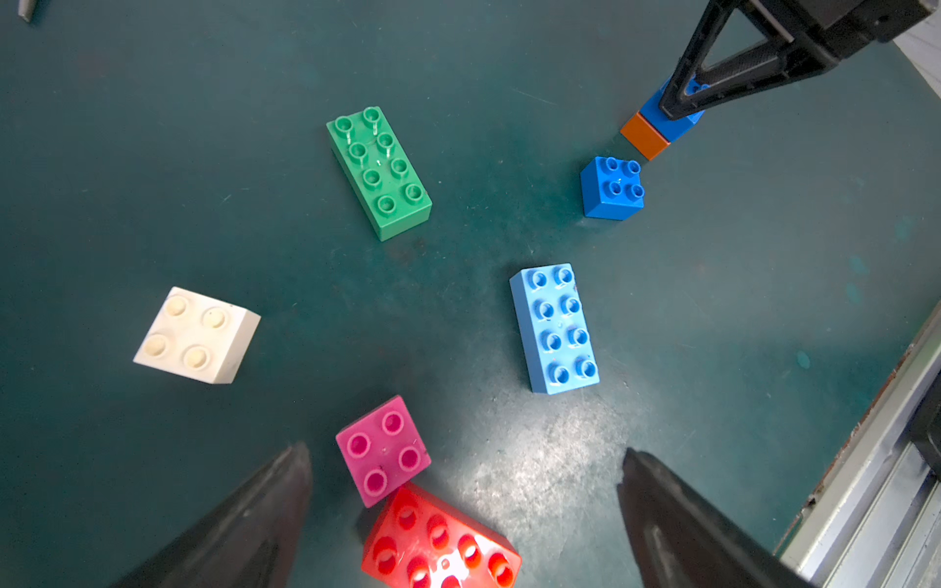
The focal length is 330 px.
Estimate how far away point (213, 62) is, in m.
0.19
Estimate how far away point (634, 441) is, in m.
0.19
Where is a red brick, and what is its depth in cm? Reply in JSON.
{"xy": [441, 544], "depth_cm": 13.7}
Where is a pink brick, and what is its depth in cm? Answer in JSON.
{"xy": [381, 451], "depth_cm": 14.2}
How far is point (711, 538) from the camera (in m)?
0.06
